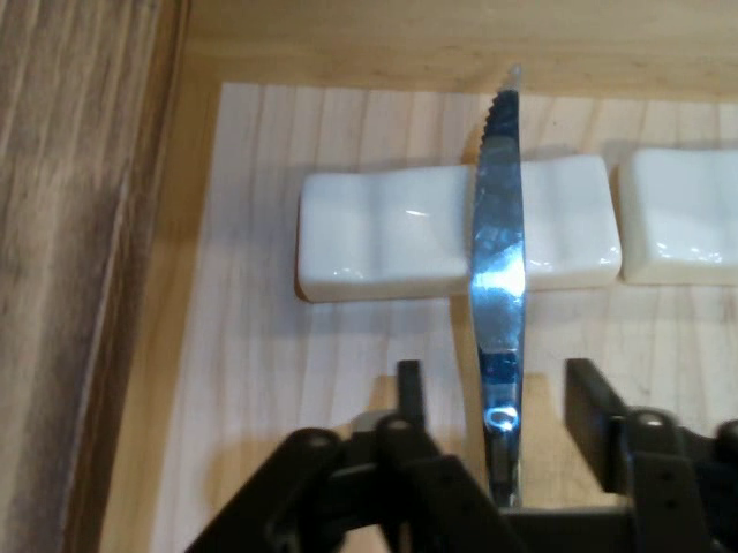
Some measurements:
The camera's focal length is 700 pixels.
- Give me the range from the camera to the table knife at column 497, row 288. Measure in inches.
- 9.0 inches
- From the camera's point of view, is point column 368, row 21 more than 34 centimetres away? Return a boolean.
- false
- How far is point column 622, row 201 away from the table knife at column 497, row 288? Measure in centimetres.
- 5.6 centimetres
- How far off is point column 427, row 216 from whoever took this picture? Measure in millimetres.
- 241 millimetres
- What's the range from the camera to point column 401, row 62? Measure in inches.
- 9.9 inches
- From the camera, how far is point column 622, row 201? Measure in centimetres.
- 24.3 centimetres
